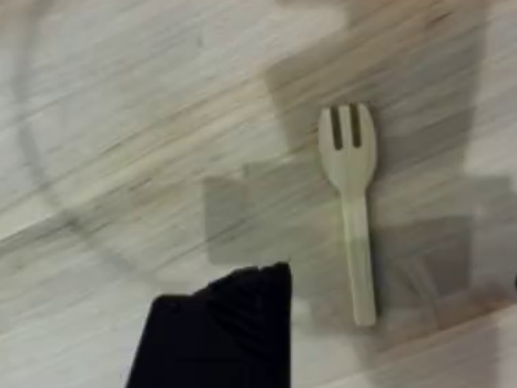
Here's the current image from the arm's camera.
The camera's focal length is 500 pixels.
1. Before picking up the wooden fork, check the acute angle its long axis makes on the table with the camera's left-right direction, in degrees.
85°
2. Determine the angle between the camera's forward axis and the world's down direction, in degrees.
18°
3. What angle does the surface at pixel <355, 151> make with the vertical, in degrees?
87°
